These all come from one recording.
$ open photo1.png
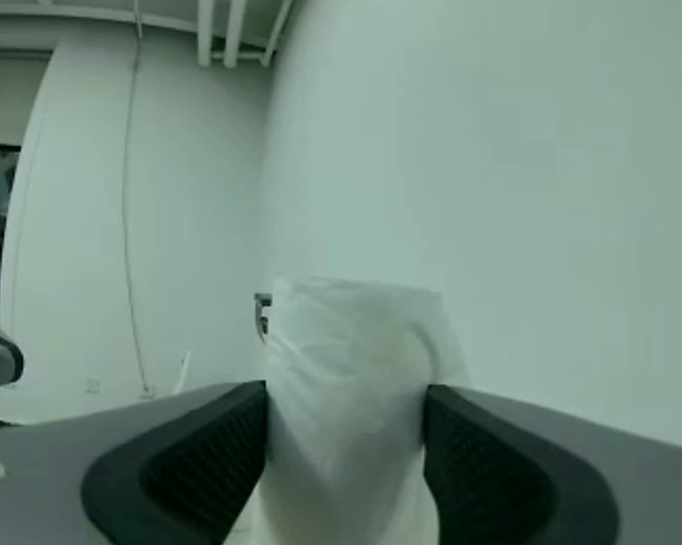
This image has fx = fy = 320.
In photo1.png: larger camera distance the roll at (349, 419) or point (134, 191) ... point (134, 191)
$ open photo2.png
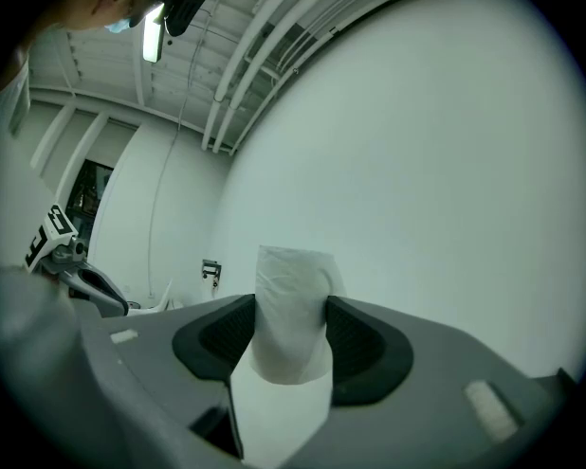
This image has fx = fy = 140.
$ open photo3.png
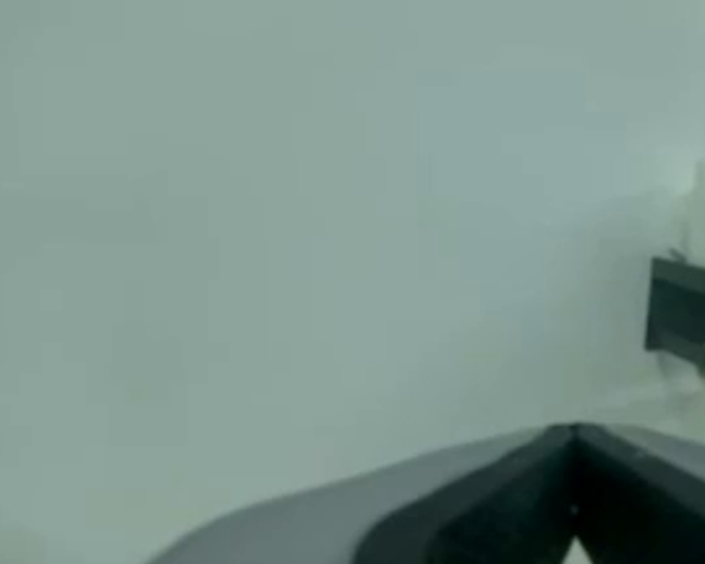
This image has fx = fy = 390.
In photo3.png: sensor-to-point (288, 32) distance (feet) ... 1.0
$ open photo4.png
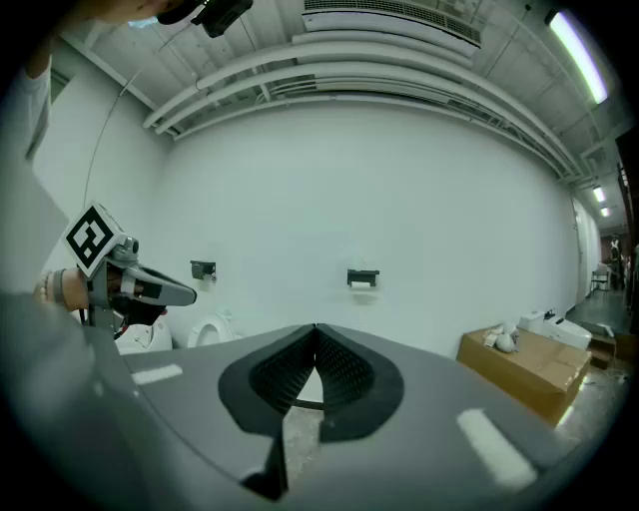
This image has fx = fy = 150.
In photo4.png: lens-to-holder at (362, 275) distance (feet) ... 2.8
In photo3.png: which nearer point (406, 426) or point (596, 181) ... point (596, 181)
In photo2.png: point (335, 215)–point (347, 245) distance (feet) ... 0.2
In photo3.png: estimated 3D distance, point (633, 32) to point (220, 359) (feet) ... 1.5
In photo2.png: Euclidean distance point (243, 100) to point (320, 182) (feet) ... 5.7
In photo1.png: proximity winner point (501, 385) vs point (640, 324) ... point (640, 324)
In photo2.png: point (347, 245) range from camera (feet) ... 0.7
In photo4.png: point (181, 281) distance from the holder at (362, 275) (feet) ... 4.8
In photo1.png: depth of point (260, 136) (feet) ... 6.2
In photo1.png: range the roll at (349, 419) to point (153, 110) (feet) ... 7.4
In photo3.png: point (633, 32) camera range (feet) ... 0.8
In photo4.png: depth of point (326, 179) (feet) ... 3.1
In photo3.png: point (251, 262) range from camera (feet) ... 1.1
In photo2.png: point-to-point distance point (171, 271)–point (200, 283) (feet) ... 1.3
